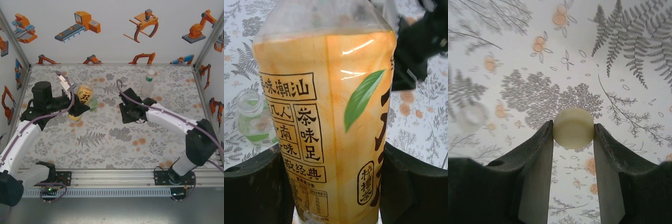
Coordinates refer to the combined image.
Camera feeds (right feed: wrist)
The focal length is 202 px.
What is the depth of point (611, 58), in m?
0.211
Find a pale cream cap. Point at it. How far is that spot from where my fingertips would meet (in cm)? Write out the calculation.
Where the fingertips would meet: at (574, 126), depth ~ 14.9 cm
Pale cream cap: at (573, 127), depth ~ 13.6 cm
Ahead = object depth - fingertip depth = 13.6 - 14.9 = -1.3 cm
Right of the fingertips ~ 0.0 cm
Down from the fingertips ~ -0.1 cm
Distance = sqrt(ahead**2 + right**2 + down**2) = sqrt((-1.3)**2 + 0.0**2 + (-0.1)**2) = 1.3 cm
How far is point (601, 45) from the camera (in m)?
0.207
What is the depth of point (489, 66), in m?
0.228
